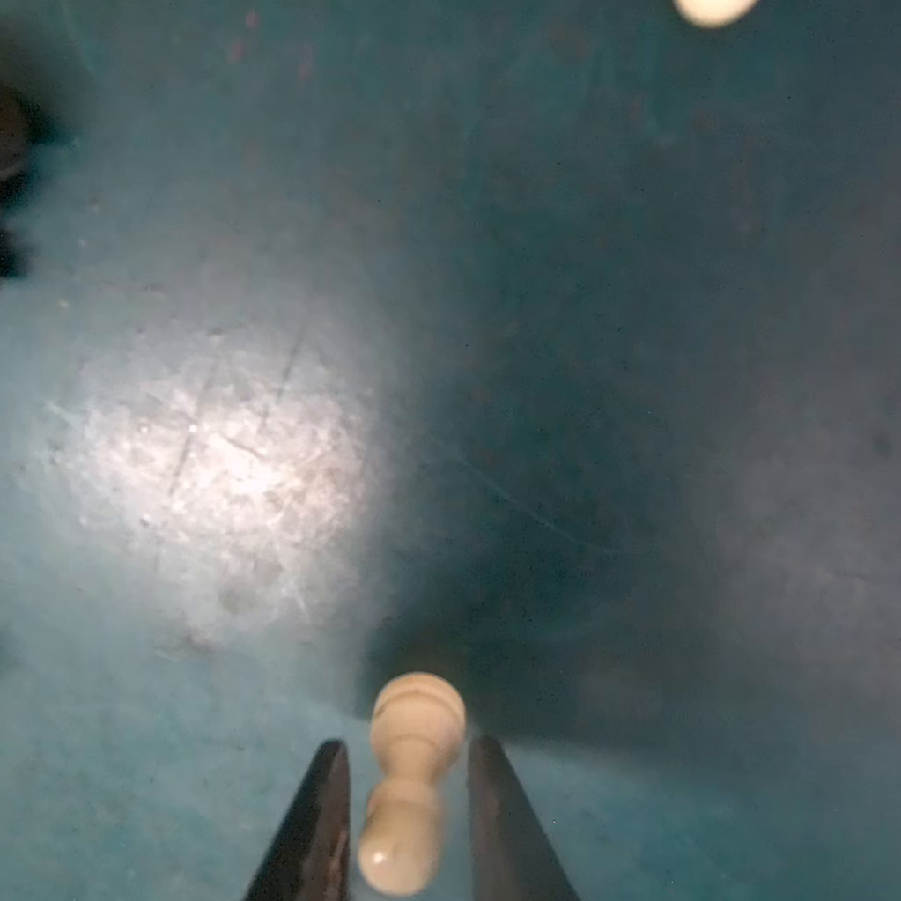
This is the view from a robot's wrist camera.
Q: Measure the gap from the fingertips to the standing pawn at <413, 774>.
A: approx. 11 millimeters
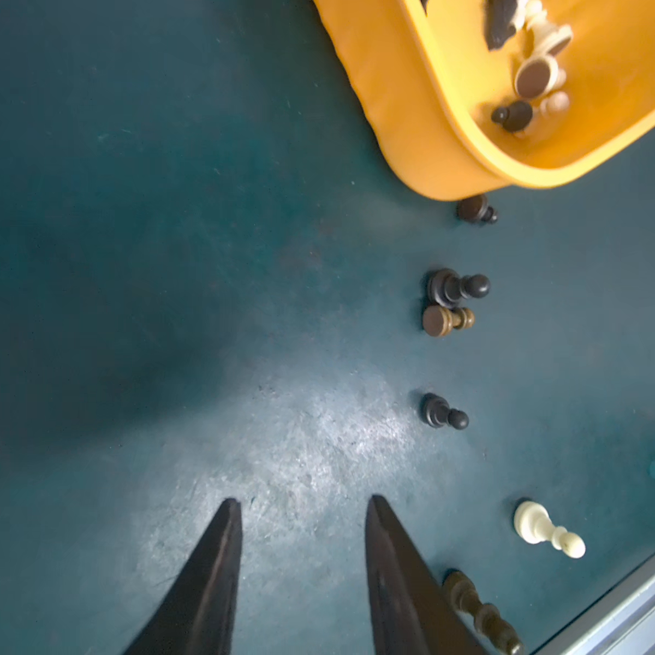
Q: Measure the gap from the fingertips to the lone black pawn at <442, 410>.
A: approx. 121 millimeters
